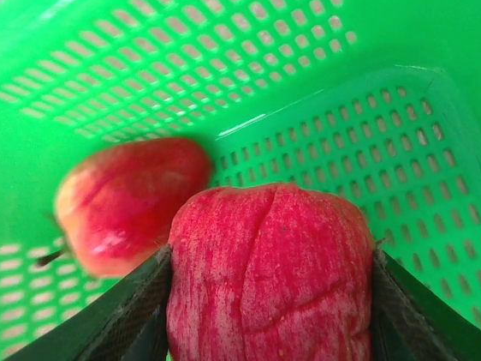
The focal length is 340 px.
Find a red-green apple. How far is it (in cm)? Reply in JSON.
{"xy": [125, 201], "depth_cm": 14.5}
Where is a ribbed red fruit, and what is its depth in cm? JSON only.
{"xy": [270, 275], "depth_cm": 7.4}
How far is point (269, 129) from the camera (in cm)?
16.7
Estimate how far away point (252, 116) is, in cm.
16.7
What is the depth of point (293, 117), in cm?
16.2
